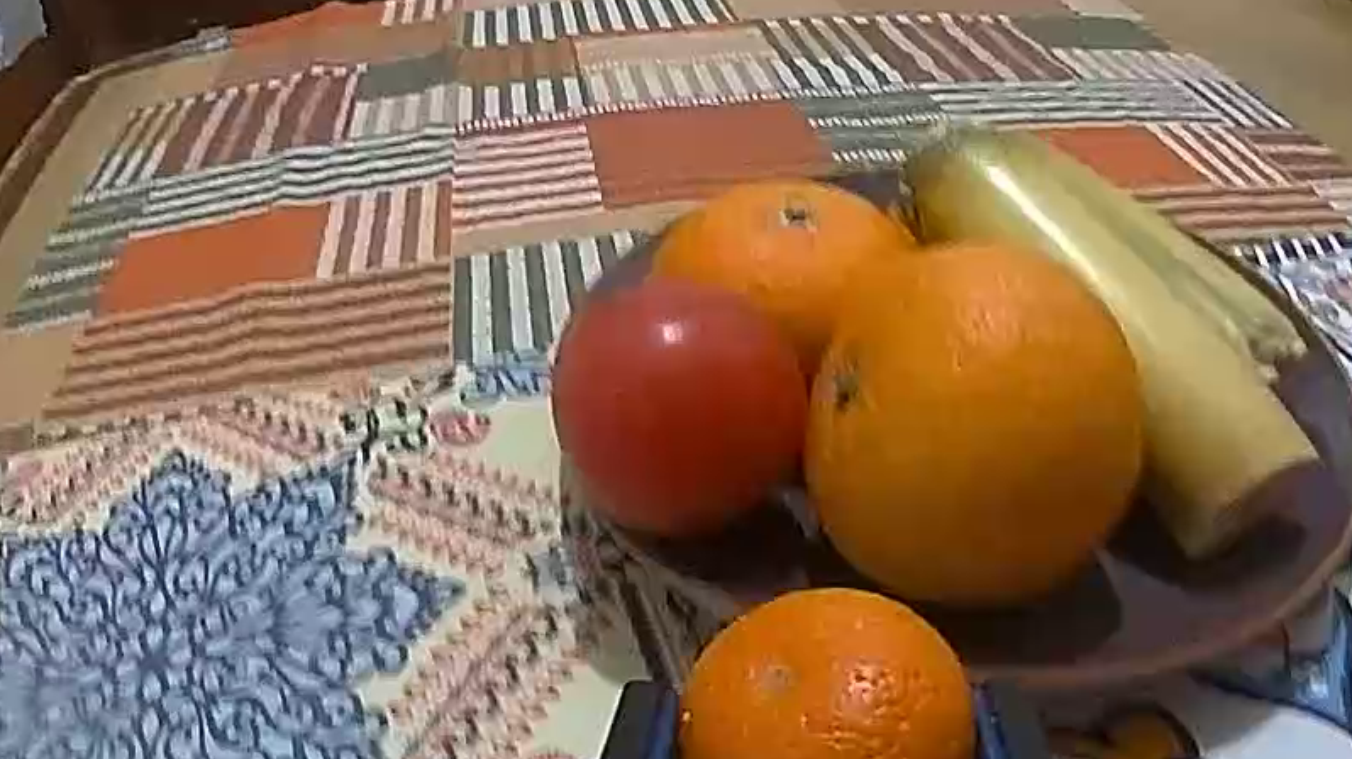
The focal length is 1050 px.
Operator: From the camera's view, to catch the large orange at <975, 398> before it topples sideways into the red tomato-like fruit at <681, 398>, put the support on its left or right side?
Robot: left
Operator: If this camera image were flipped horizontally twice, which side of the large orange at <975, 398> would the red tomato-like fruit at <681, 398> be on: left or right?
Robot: left
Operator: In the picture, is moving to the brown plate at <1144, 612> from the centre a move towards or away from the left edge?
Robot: away from
